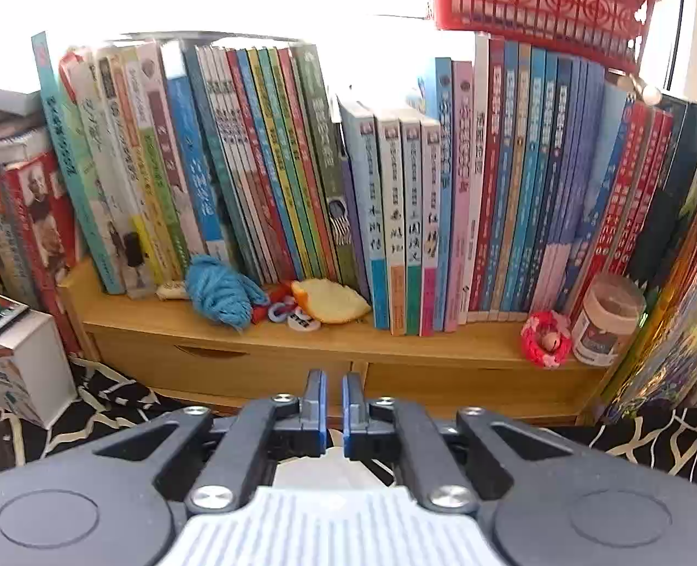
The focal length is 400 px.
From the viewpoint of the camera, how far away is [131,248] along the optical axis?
311 millimetres

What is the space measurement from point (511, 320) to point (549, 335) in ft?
0.135

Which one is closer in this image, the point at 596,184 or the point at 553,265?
the point at 596,184

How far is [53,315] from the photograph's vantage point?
29.1 cm

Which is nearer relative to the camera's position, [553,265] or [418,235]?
[418,235]

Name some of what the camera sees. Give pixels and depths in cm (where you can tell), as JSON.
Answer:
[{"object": "small jar", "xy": [609, 319], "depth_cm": 28.0}, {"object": "white paper", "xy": [321, 466]}, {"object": "low wooden shelf", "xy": [392, 349], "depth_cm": 31.2}, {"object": "white box", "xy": [25, 359], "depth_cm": 25.8}]

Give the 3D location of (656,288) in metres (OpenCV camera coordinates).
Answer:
(0.272, 0.005, 0.284)

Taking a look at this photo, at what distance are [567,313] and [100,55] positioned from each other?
455mm

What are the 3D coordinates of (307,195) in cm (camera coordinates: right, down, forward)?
(-3.2, -6.8, 31.0)

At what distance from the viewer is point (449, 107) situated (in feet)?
0.751

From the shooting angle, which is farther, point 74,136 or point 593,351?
point 593,351

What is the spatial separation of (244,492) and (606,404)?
39.2 centimetres

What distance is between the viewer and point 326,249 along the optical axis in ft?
1.100

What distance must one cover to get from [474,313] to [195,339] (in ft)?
0.759

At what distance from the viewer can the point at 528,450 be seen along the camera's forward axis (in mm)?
73

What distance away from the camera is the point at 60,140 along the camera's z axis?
244 millimetres

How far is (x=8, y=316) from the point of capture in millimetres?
263

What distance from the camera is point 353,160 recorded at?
0.906ft
